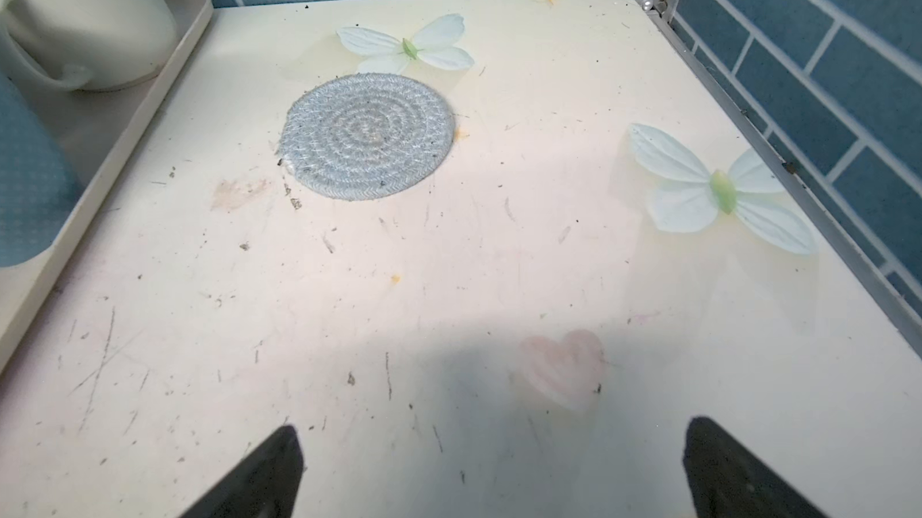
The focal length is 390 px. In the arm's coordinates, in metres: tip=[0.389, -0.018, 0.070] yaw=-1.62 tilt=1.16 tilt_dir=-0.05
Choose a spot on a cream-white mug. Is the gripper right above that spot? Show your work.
Cream-white mug: pixel (70, 18)
Spot straight below the gripper: (485, 482)
Offset right in the picture: about -0.242 m
Offset up in the picture: about 0.212 m
Picture right, in the arm's axes = (cos(yaw), sin(yaw)) = (cos(-1.62), sin(-1.62)) = (-0.049, -0.999)
Picture up, in the arm's axes = (-sin(yaw), cos(yaw)) = (0.999, -0.049)
Move = offset right * picture right + offset up * picture up = -0.242 * (-0.049, -0.999) + 0.212 * (0.999, -0.049) = (0.224, 0.231) m
Goal = tip + move = (0.389, -0.018) + (0.224, 0.231) = (0.613, 0.213) m
Distance to move = sqrt(0.224^2 + 0.231^2) = 0.322 m
Lined up (within 0.02 m)? 0.322 >= 0.02, so no
